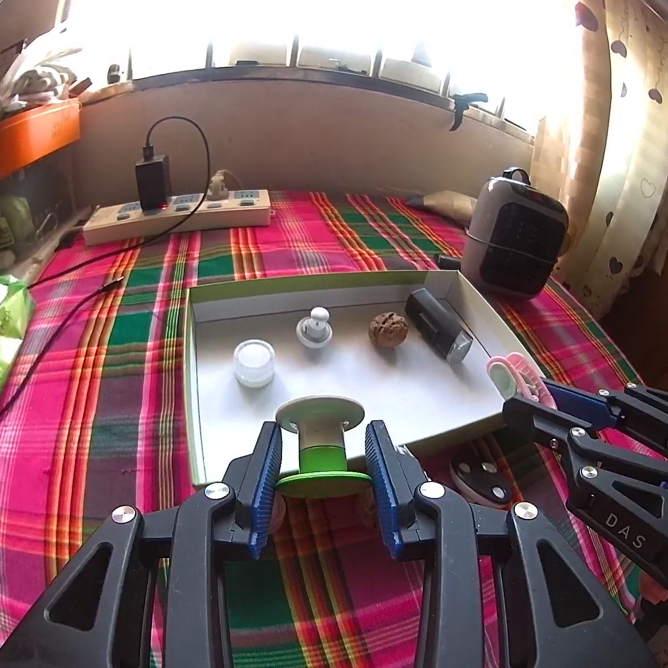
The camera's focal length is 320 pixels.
### If a hand at the photo's centre reaches for the white tray at x=470, y=302, does it go right or left?
Right.

### Using clock directions with 12 straight ahead, is the white tray at x=470, y=302 nearer 3 o'clock or 9 o'clock for someone behind the camera facing the same way?
3 o'clock.

